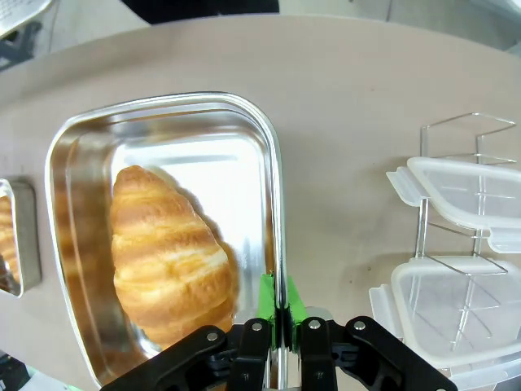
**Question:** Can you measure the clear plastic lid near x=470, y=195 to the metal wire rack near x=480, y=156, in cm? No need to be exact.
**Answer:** 5 cm

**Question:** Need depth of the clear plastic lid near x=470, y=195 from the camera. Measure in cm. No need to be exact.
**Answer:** 30 cm

